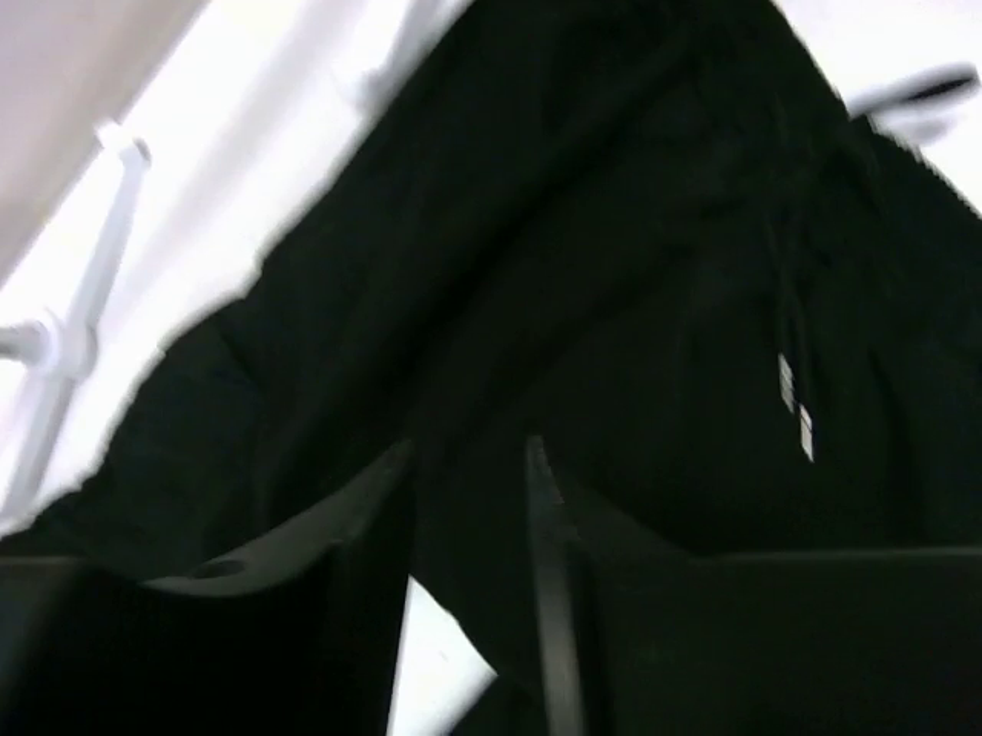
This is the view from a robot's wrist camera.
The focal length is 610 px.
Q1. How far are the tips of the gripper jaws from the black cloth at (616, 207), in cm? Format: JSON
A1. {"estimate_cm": 17.3}

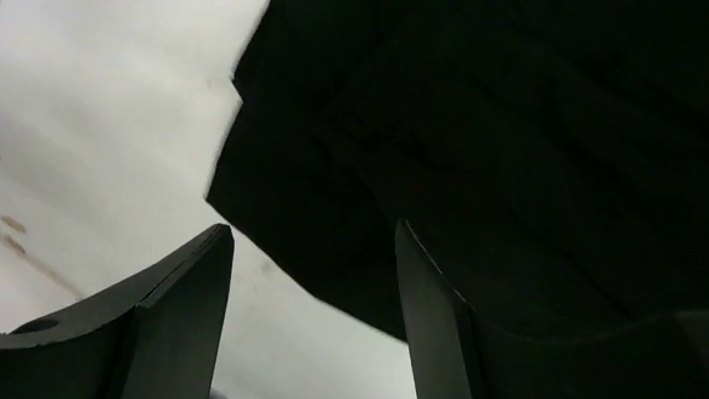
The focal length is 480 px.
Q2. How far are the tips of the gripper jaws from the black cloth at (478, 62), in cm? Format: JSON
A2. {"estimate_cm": 12.4}

